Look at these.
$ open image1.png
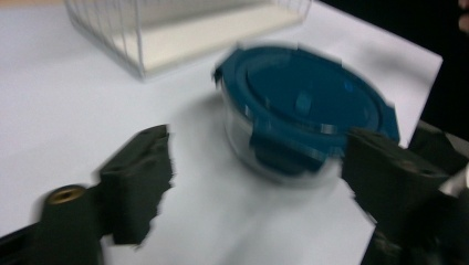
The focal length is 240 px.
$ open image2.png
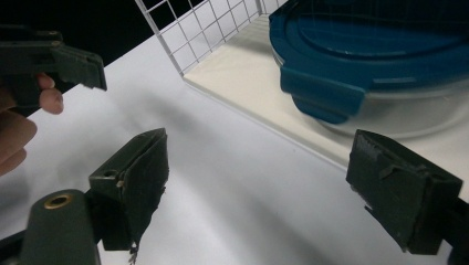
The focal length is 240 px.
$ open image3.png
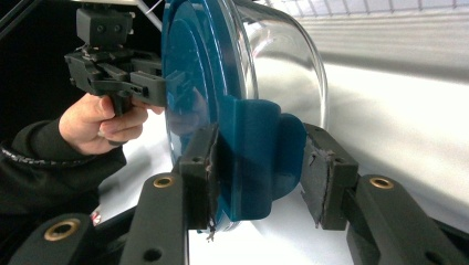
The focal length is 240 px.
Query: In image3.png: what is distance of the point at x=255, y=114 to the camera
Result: ~8.3 cm
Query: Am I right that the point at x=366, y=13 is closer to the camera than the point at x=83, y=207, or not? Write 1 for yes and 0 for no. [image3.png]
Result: 1
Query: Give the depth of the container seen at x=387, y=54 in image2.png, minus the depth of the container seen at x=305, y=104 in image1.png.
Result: -6.0 cm
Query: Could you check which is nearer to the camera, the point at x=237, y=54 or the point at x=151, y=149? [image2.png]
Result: the point at x=151, y=149
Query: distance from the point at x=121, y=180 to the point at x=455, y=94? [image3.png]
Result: ~42.7 cm
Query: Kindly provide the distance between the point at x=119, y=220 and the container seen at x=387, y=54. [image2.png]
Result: ~14.2 cm
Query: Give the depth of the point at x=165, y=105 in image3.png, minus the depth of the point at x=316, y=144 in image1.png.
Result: 4.6 cm
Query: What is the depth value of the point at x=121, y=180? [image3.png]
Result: ~39.9 cm
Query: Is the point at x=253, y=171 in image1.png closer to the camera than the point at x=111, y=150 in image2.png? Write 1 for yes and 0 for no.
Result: 1
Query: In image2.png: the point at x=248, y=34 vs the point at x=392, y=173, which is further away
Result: the point at x=248, y=34
